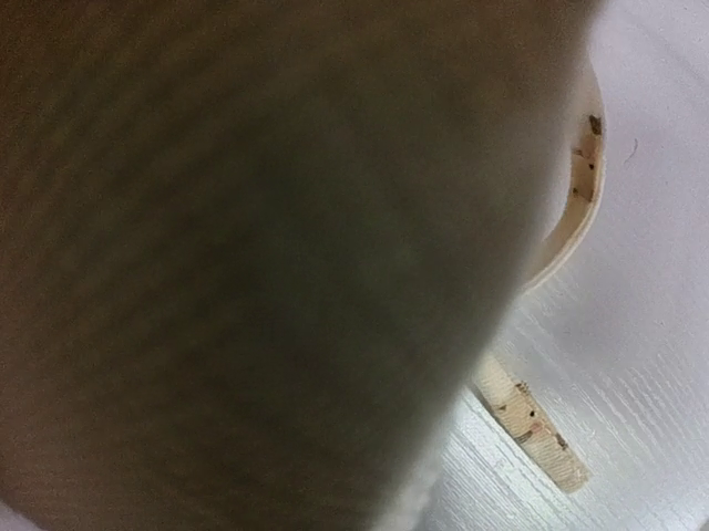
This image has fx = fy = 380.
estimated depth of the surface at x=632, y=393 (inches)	3.7
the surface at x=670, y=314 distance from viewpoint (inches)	3.8
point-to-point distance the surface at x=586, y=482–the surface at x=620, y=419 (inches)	0.9
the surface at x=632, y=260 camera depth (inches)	4.1
